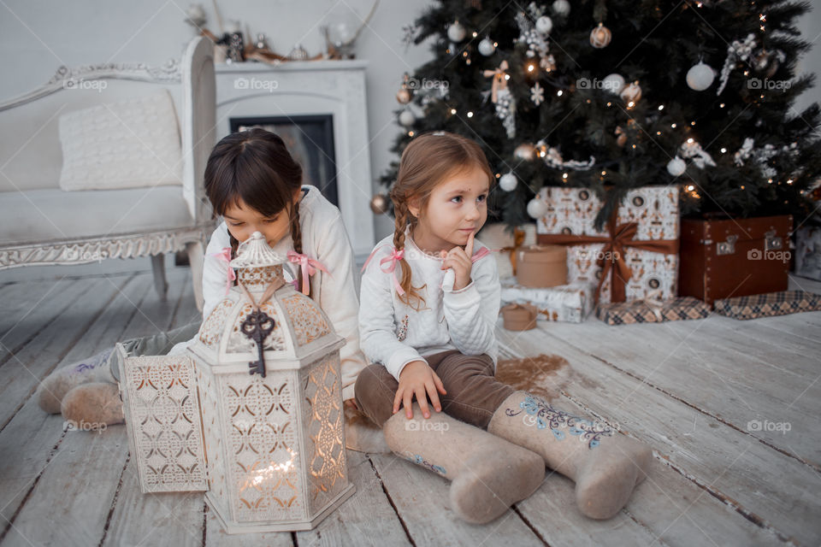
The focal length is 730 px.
What length does the decorative key have? Answer in a sentence.
From one end to the other, the decorative key is roughly 0.10 meters.
What is the distance between the decorative key located at x=258, y=336 and the beige felt boot located at x=576, y=451, measured point to point? Answer in a sentence.
The 3D distance between the decorative key located at x=258, y=336 and the beige felt boot located at x=576, y=451 comes to 0.58 meters.
If I'm looking through this camera, how far away is the white metal lantern? Answer in a sentence.
The distance between the camera and the white metal lantern comes out to 1.17 meters.
Does a 0.04 meters opening suffice to grasp the beige felt boot located at x=576, y=451 across its width? Yes or no?
No.
i wonder if the white textured pillow is wider than 1 meter
Yes or no?
No.
how far away is the decorative key from the camera in this shot
Answer in a sentence.
The distance between the camera and the decorative key comes out to 1.15 meters.
What's the range from the camera to the beige felt boot located at x=576, y=451? Answer in a sentence.
The estimated depth of the beige felt boot located at x=576, y=451 from the camera is 1.27 meters.
Need depth of the white textured pillow from the camera. Answer in a sentence.
In this image, the depth of the white textured pillow is roughly 2.73 meters.
